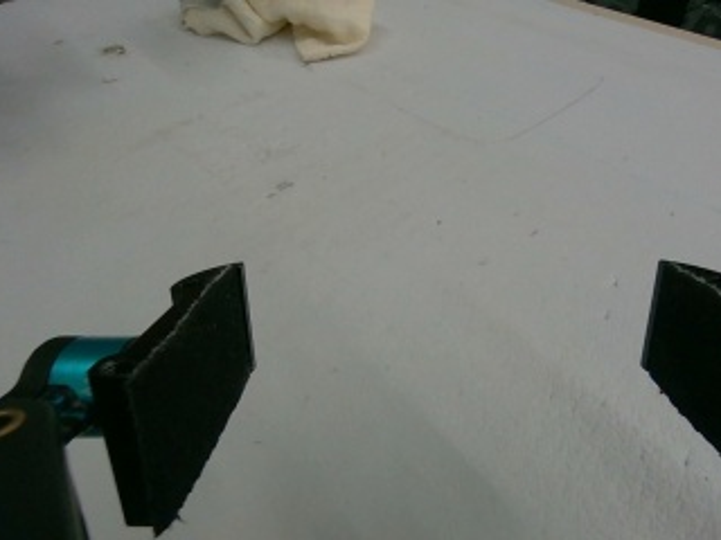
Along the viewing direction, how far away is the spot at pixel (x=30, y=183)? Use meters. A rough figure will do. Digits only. 0.27
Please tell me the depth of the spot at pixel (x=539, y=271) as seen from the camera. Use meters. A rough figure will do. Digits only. 0.20
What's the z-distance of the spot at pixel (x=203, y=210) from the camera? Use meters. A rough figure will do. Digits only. 0.24
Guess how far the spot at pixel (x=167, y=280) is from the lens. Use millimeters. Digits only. 212
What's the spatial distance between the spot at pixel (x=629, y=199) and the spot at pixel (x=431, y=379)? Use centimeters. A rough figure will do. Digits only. 15
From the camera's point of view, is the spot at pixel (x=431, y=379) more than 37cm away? no
